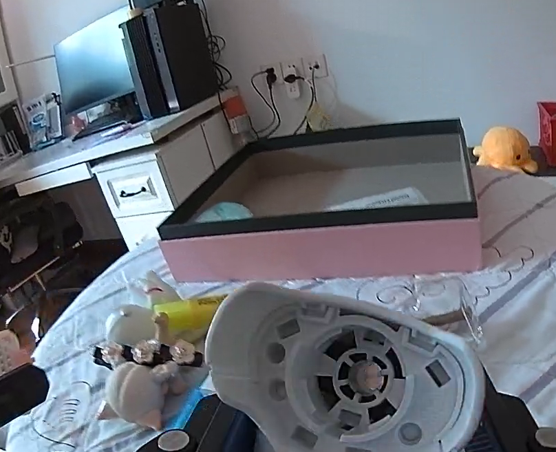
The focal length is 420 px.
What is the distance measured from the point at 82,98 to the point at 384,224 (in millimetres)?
1812

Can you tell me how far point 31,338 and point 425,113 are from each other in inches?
77.83

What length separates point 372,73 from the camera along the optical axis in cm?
139.2

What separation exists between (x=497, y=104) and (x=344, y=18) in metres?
0.608

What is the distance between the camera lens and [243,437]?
3.32 inches

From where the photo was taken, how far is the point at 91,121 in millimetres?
1888

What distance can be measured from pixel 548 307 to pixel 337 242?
0.539 ft

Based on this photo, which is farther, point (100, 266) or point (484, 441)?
point (100, 266)

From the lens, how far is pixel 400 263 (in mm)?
317

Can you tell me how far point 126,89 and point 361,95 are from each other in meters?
0.940

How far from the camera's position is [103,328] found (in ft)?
1.189

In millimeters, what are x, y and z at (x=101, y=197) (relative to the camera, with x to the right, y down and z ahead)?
(-996, -166, 2236)

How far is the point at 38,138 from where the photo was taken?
2.094m

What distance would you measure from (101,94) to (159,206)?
735mm

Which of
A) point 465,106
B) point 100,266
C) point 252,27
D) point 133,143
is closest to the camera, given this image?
point 133,143

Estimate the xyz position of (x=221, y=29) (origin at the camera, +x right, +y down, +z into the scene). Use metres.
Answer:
(-0.244, -0.754, 1.510)

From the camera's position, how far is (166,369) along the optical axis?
25.1 centimetres

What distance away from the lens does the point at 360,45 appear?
136.1 cm

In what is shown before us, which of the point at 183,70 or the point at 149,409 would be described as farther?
the point at 183,70

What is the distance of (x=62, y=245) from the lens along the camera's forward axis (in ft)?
5.703

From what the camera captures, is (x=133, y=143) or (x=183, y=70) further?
(x=183, y=70)

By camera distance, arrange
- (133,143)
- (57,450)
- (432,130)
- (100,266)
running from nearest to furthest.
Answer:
1. (57,450)
2. (432,130)
3. (133,143)
4. (100,266)

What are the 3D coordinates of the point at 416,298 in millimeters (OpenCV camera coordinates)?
(99, 52, 289)
